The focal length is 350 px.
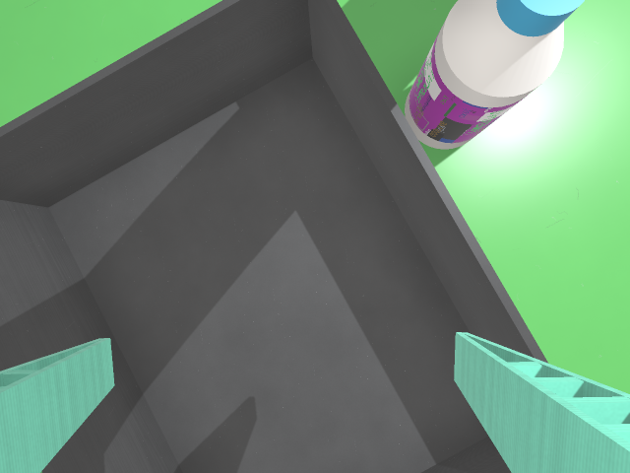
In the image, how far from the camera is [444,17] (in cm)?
26.2

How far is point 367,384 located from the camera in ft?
0.82

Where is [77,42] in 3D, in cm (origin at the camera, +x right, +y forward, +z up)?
(-18.6, 27.4, 15.2)

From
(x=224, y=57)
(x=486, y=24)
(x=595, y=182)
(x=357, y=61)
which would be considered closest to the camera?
(x=486, y=24)

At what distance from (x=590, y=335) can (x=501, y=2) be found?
9.05 inches

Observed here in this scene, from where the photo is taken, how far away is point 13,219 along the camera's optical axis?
8.99 inches

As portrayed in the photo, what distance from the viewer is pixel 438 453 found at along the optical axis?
246mm

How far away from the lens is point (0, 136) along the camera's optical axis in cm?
17.9

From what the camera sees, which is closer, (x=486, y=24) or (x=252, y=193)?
(x=486, y=24)

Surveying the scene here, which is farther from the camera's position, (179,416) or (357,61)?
(179,416)

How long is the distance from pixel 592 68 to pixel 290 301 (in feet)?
0.92

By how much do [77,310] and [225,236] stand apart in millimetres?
111

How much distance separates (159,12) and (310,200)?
0.621 ft

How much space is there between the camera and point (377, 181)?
25.6cm

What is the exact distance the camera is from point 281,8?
0.646 feet

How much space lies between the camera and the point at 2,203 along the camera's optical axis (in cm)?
22.7

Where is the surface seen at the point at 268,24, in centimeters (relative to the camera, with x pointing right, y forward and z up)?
(-2.7, 20.3, 12.4)
